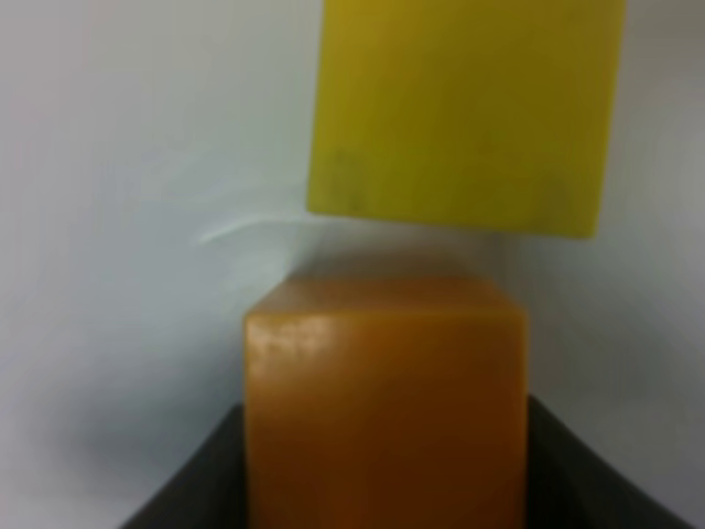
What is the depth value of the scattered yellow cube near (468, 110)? 9.2 cm
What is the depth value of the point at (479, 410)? 9.9 cm
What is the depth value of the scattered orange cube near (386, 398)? 9.9 cm
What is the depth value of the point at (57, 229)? 13.2 cm
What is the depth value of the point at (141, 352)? 13.4 cm
